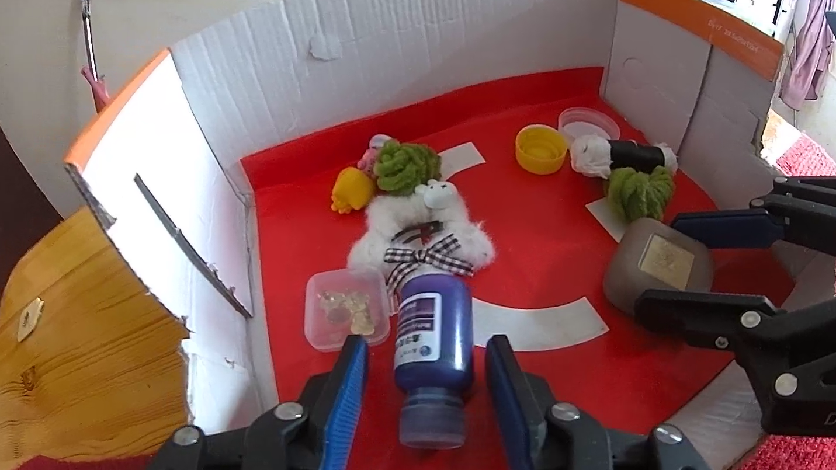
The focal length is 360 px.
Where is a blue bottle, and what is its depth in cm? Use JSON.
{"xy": [433, 366], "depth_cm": 10.4}
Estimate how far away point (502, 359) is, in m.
0.103
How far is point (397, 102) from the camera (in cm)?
19.7
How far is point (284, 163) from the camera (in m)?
0.192
